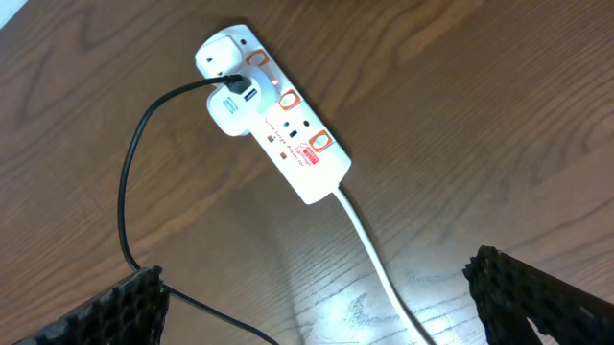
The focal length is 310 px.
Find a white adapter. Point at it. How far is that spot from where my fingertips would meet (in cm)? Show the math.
Where the fingertips would meet: pixel (303, 285), depth: about 9.5 cm
White adapter: pixel (256, 105), depth: about 29.4 cm
Forward = object depth - fingertip depth = 29.4 - 9.5 = 19.9 cm
Right of the fingertips: about -4.5 cm
Down from the fingertips: about -9.7 cm
Distance = sqrt(forward^2 + right^2 + down^2) = sqrt(19.9^2 + (-4.5)^2 + (-9.7)^2) = 22.6 cm
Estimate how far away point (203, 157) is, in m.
0.369
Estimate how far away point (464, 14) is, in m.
0.316
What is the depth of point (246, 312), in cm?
37.6
